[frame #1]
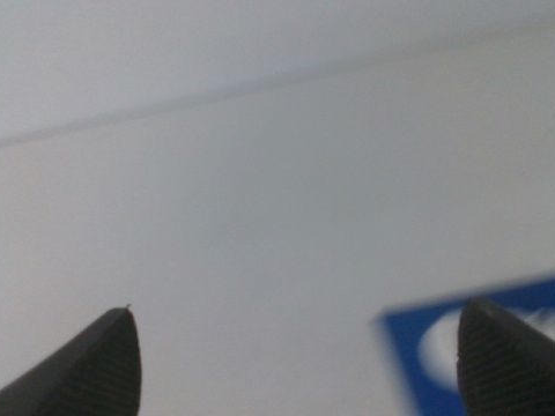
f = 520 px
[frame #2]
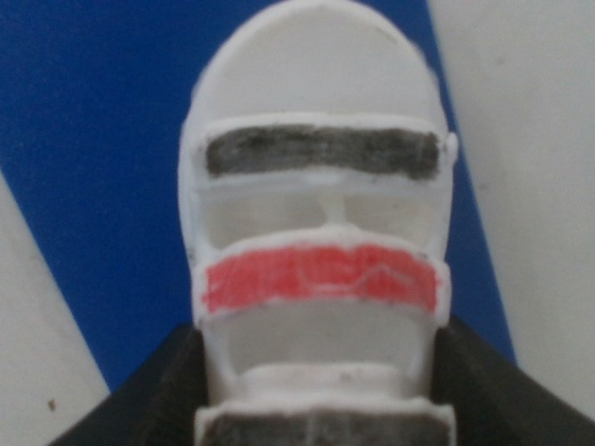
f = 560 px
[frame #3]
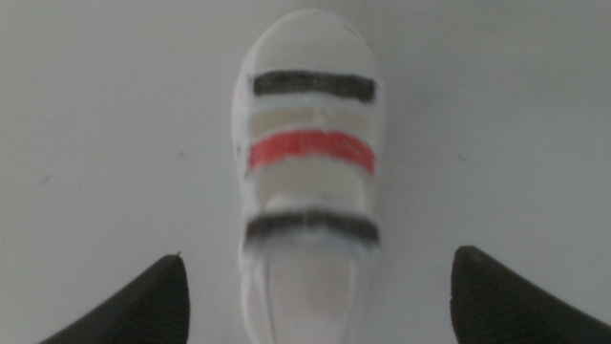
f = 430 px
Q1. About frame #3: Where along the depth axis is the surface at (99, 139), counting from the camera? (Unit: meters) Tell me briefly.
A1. Its depth is about 0.170 m.

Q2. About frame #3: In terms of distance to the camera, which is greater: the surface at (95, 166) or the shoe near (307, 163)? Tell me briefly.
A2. The farther one is the surface at (95, 166).

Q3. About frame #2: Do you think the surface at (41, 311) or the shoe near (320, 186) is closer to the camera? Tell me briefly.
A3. Looks like the shoe near (320, 186).

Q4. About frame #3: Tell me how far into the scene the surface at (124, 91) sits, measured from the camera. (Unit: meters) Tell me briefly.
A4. The depth is 0.168 m.

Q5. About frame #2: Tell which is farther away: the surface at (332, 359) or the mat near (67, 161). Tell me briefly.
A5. The more distant is the mat near (67, 161).

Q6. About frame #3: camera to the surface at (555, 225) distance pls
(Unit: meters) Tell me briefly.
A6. Close to 0.182 m.

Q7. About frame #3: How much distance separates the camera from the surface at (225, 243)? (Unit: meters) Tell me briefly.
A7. I'd estimate 0.176 m.

